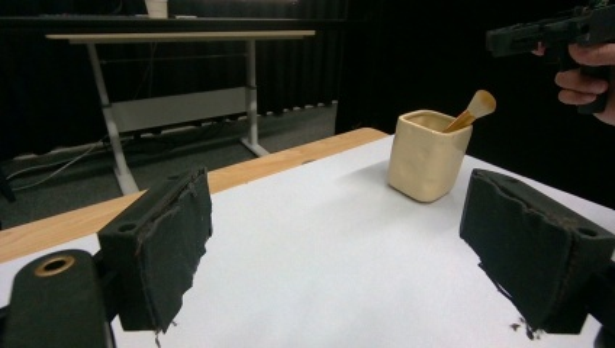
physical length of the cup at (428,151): 0.134m
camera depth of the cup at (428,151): 0.416m
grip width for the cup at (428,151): 0.093m
